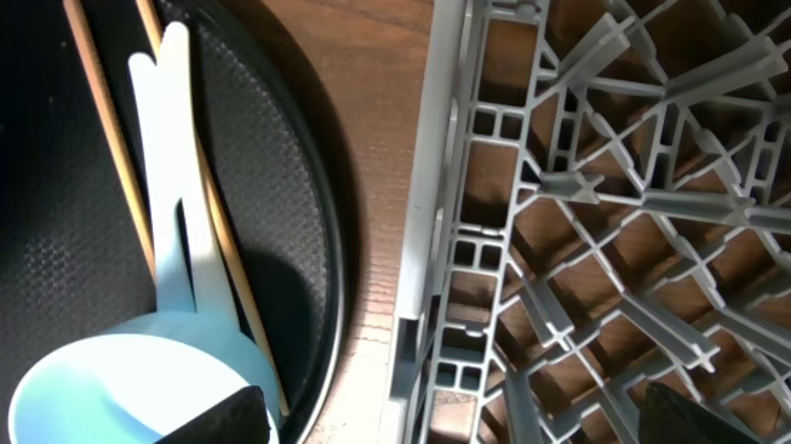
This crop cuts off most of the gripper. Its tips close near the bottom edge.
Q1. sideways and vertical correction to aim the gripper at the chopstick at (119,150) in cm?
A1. left by 18.1 cm, then up by 1.9 cm

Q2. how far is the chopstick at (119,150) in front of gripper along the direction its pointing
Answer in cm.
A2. 17.6 cm

